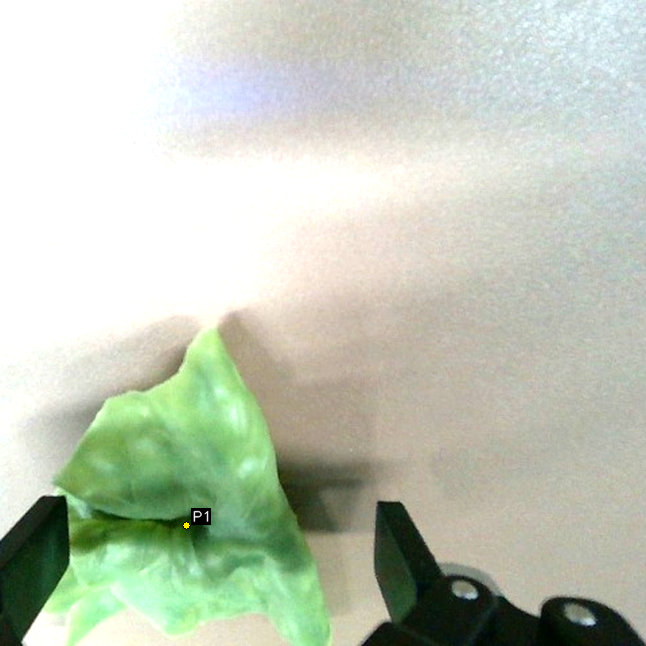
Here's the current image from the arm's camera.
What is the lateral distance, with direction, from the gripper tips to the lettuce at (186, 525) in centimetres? left 1.0 cm
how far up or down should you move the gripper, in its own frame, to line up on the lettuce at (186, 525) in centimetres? up 0.7 cm
